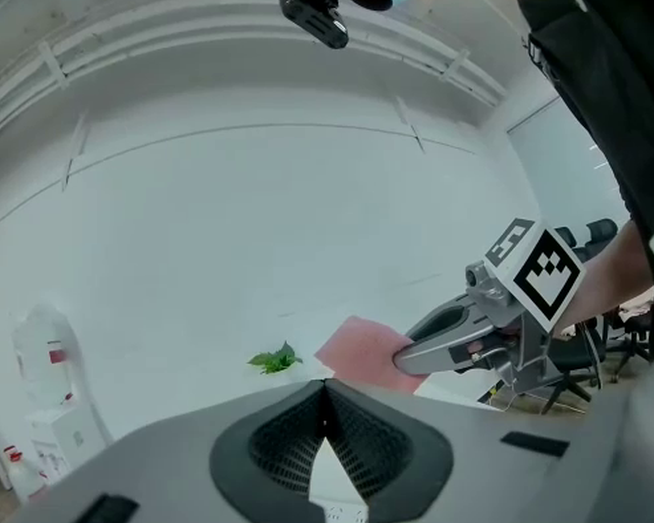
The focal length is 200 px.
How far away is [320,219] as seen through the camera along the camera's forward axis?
1028 millimetres

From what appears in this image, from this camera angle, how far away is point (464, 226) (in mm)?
1388

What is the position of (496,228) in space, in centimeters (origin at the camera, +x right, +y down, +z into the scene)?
(156.3, -33.8, 155.8)

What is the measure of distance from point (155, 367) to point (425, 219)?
5.575ft

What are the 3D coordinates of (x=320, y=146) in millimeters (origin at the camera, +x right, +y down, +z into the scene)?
(-36, -695, 1145)

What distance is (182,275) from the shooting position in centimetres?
77.4

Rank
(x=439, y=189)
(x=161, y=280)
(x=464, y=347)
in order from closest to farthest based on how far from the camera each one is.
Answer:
(x=464, y=347), (x=161, y=280), (x=439, y=189)

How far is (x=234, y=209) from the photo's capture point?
91.2 centimetres

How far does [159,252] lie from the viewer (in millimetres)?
763

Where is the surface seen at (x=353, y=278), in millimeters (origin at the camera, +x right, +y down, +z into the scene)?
(135, 83, 1007)

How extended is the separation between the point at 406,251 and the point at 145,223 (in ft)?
4.594

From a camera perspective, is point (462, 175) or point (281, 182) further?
point (462, 175)

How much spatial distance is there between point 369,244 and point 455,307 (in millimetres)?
890

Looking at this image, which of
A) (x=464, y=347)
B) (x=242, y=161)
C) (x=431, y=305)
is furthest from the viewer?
(x=431, y=305)

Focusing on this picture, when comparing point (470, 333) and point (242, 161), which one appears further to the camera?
point (242, 161)

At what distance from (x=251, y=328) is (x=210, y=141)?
1.039 meters

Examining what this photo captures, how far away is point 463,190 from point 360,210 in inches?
42.73

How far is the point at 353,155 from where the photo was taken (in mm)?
1201

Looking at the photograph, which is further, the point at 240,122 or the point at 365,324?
the point at 240,122

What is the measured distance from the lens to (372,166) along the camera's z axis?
122.4 centimetres

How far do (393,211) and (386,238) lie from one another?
7.52 inches

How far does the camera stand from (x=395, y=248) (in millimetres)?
1127

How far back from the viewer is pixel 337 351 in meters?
0.213
